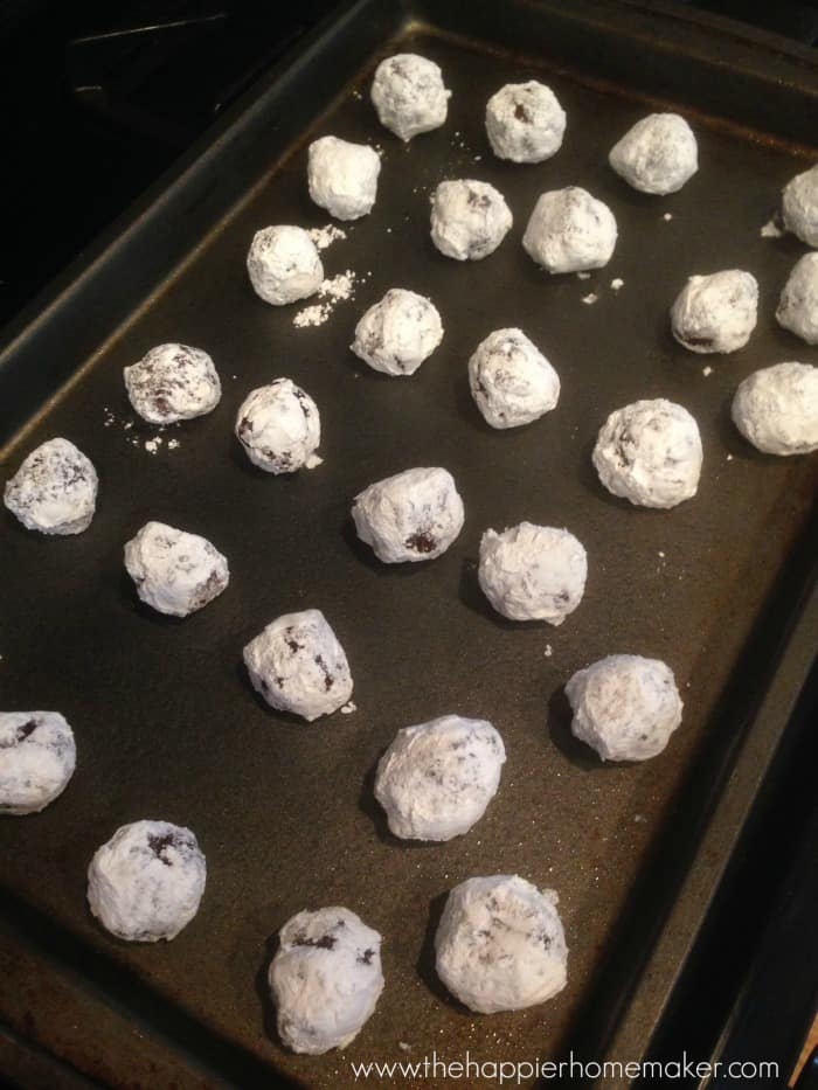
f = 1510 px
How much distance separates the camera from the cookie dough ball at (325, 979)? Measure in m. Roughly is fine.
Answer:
0.37 metres
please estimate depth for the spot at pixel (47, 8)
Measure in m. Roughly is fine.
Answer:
0.50 metres
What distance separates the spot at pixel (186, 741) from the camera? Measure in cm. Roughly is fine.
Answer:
42 centimetres
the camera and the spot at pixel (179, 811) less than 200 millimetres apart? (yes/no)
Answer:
No
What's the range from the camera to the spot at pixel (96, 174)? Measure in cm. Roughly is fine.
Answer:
53 centimetres
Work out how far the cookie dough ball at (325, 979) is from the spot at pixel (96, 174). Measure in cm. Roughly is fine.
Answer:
30 centimetres
